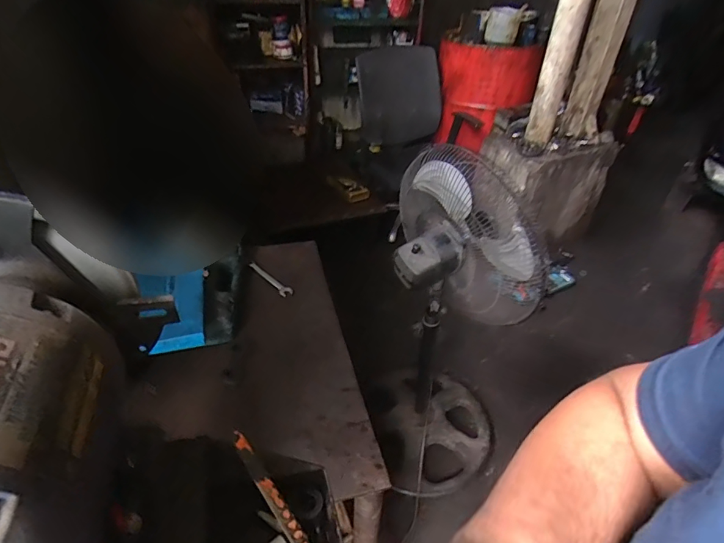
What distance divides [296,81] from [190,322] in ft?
7.20

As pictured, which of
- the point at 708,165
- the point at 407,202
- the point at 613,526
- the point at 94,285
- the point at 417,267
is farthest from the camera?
the point at 708,165

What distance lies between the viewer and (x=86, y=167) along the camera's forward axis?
1784mm

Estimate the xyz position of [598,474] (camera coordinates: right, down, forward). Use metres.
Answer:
(0.157, 0.135, 0.296)

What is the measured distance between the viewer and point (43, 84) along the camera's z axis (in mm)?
1600

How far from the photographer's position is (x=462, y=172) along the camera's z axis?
3.563ft

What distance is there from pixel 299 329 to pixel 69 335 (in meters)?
0.63

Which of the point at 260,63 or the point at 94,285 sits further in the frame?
the point at 260,63

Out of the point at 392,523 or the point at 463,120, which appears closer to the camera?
the point at 392,523

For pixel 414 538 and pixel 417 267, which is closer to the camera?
pixel 417 267

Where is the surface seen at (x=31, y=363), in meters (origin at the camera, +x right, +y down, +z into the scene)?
(-0.154, 0.043, 0.207)

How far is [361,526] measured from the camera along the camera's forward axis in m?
0.71

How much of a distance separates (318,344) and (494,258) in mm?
522

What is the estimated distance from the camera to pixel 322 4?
8.145 ft

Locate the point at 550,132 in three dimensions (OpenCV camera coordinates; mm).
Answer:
(930, -683, 2193)

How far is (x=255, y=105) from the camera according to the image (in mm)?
2548

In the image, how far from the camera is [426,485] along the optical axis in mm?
1412

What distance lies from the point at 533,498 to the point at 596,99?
7.909ft

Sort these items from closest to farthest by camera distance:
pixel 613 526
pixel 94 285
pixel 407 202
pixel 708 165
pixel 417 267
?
pixel 613 526
pixel 94 285
pixel 417 267
pixel 407 202
pixel 708 165

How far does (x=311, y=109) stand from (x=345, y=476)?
95.28 inches

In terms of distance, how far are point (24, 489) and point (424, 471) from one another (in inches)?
56.41

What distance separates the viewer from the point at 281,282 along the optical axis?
971 millimetres

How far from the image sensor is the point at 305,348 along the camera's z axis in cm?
81.9
